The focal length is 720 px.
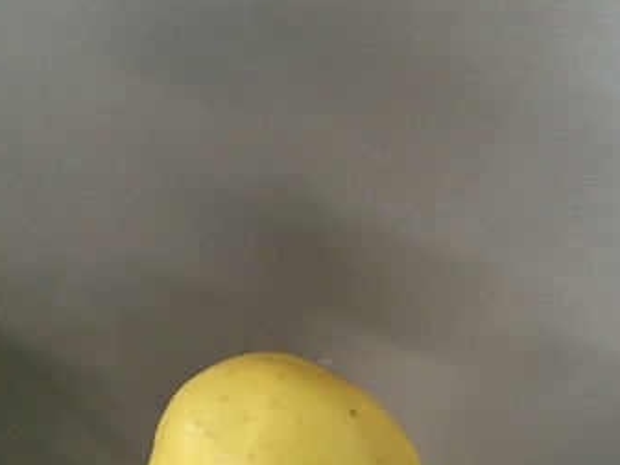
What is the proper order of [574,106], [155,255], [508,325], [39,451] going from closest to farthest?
[574,106] → [508,325] → [155,255] → [39,451]

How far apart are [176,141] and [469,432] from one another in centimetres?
14.5

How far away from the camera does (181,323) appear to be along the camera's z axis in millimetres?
269

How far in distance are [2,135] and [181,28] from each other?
8.4 centimetres

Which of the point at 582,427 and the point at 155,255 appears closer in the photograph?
the point at 582,427

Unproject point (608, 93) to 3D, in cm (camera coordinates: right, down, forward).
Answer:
(9.0, -4.2, 21.2)

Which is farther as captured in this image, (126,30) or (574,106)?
(126,30)

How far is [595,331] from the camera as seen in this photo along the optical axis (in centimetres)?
22.8

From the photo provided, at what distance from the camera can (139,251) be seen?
0.877 ft

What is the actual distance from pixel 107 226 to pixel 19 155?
0.141ft

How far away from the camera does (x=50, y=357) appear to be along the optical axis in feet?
0.947

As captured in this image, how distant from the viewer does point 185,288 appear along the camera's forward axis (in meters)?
0.266

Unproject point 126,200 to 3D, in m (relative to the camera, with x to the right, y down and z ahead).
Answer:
(-0.067, -0.012, 0.264)

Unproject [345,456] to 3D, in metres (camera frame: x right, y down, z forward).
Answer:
(0.007, 0.042, 0.132)

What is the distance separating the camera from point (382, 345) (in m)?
0.249

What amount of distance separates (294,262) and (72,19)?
4.52 inches

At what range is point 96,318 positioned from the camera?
0.279m

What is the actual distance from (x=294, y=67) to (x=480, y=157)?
0.221 ft

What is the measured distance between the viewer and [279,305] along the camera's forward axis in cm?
25.6

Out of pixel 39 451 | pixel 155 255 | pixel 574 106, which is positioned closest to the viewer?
pixel 574 106

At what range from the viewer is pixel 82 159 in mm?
265

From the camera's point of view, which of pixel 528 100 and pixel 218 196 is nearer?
pixel 528 100

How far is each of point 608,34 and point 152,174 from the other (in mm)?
158
